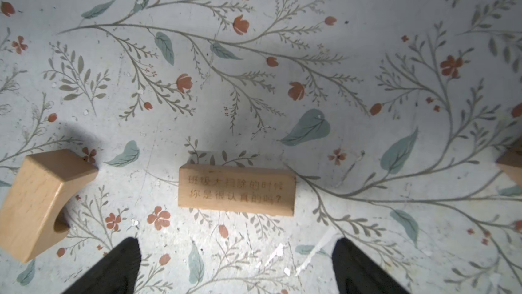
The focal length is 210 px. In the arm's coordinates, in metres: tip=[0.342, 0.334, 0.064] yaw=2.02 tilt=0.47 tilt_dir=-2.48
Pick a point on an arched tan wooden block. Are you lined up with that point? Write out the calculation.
Arched tan wooden block: pixel (29, 228)
Where the gripper would land: (241, 215)
Gap right in the image ≈ -0.132 m
Gap up in the image ≈ -0.006 m
Image right, in the arm's axes = (cos(yaw), sin(yaw)) = (cos(2.02), sin(2.02)) = (-0.434, 0.901)
Image up, in the arm's axes = (-sin(yaw), cos(yaw)) = (-0.901, -0.434)
Move = gap right × image right + gap up × image up = -0.132 × (-0.434, 0.901) + (-0.006) × (-0.901, -0.434) = (0.063, -0.116) m
Goal = tip + move = (0.342, 0.334) + (0.063, -0.116) = (0.405, 0.218) m
Length of the move = √(0.063² + (-0.116)²) = 0.132 m
Lined up (within 0.02 m)? 0.132 ≥ 0.02, so no
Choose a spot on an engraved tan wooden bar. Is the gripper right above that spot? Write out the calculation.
Engraved tan wooden bar: pixel (240, 190)
Where the gripper would land: (241, 215)
Gap right in the image ≈ 0.000 m
Gap up in the image ≈ 0.016 m
Image right, in the arm's axes = (cos(yaw), sin(yaw)) = (cos(2.02), sin(2.02)) = (-0.434, 0.901)
Image up, in the arm's axes = (-sin(yaw), cos(yaw)) = (-0.901, -0.434)
Move = gap right × image right + gap up × image up = 0.000 × (-0.434, 0.901) + 0.016 × (-0.901, -0.434) = (-0.014, -0.007) m
Goal = tip + move = (0.342, 0.334) + (-0.014, -0.007) = (0.328, 0.327) m
Length of the move = √((-0.014)² + (-0.007)²) = 0.016 m
Lined up (within 0.02 m)? 0.016 < 0.02, so yes
